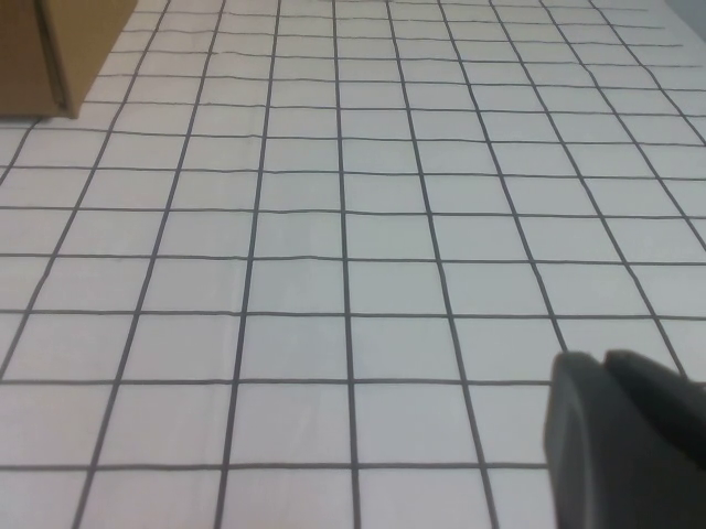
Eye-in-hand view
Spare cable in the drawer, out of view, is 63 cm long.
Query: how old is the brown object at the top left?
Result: I can't tell its age from the photo.
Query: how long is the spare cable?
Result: 63 cm
Query: In this image, is the spot at pixel column 514, row 324 over 200 millimeters away from the camera?
Result: yes
Query: Find the distance between the spot at pixel column 290, row 303 and the camera.
Result: 312 millimeters, roughly.
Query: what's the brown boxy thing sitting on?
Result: The brown boxy thing is on the white surface with dark grid lines.
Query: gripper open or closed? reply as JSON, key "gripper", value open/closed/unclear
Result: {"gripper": "unclear"}
